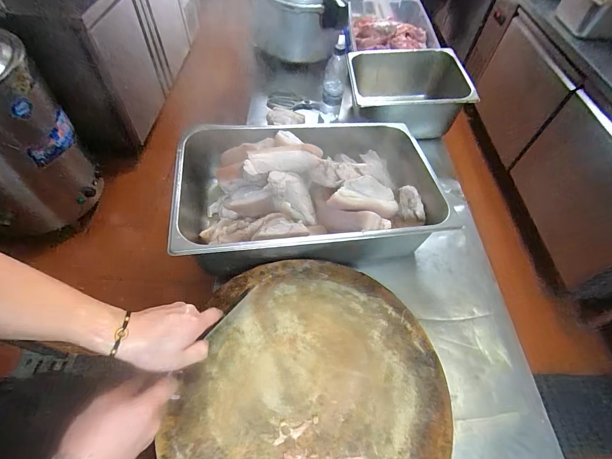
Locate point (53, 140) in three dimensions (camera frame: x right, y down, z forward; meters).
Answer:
(-1.096, -0.386, 1.341)

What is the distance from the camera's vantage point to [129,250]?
1.65 m

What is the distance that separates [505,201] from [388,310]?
1.32 m

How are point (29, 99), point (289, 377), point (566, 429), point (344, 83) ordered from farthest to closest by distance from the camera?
point (566, 429) → point (29, 99) → point (344, 83) → point (289, 377)

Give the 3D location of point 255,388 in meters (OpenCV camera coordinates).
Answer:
(-0.074, 0.230, 0.447)

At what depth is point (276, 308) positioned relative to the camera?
0.52m

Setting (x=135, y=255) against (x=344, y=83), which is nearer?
(x=344, y=83)

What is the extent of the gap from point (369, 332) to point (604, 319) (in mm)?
1597

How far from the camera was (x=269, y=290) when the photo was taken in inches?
21.09

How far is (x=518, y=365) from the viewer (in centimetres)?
56.2

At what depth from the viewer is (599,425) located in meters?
1.34

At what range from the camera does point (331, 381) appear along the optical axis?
1.525ft

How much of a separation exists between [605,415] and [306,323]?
168.1cm

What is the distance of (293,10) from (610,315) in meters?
1.86

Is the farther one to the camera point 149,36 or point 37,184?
point 149,36

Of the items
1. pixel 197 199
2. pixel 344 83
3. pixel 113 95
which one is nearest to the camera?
pixel 197 199

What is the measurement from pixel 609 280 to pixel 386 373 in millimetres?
1558

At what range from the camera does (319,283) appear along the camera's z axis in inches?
21.73

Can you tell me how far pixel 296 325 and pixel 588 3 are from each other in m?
2.03

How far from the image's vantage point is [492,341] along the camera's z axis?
1.924 feet

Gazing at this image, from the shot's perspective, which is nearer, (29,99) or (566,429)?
(29,99)

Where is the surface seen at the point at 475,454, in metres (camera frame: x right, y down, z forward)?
(0.268, 0.357, 0.490)

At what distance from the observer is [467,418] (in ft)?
1.70
